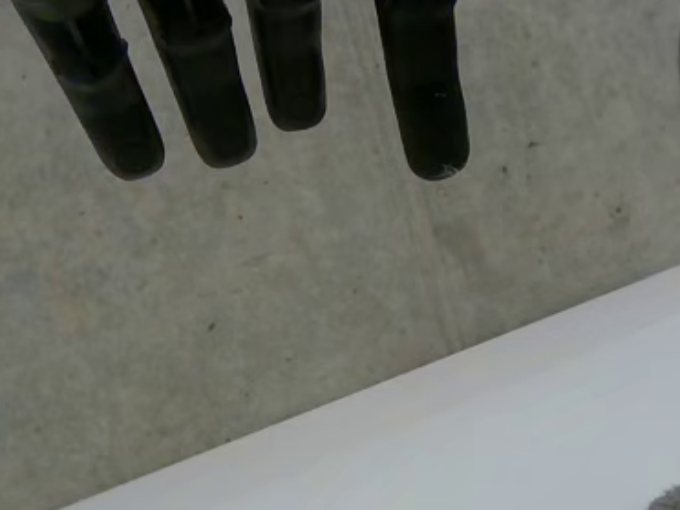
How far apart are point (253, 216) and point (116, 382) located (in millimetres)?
180

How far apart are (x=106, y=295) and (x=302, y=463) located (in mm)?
225

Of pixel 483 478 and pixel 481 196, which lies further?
pixel 481 196

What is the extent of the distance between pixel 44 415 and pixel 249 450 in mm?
168

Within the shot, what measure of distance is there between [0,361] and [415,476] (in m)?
0.363

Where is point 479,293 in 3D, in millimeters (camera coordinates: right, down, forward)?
(135, 37, 684)

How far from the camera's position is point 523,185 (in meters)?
0.698

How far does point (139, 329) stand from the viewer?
0.615 metres

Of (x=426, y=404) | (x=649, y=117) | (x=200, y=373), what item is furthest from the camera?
(x=649, y=117)

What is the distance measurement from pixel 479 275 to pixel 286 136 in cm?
22.2

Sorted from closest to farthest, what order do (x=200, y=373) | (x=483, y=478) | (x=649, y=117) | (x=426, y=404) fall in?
(x=483, y=478)
(x=426, y=404)
(x=200, y=373)
(x=649, y=117)

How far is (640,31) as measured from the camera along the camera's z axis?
73.1 centimetres

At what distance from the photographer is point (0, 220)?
1.952ft

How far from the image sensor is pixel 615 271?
0.718m

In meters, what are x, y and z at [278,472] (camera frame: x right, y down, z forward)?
(-0.043, 0.154, 0.505)

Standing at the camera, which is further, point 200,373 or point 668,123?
point 668,123

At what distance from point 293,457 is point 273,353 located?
0.430ft

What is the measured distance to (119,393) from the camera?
0.610 meters

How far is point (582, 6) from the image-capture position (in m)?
0.716

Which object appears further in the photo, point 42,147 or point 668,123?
point 668,123

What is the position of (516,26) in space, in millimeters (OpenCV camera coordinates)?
(171, -221, 699)

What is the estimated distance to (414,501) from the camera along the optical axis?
14.76 inches

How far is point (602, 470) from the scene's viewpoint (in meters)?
0.333
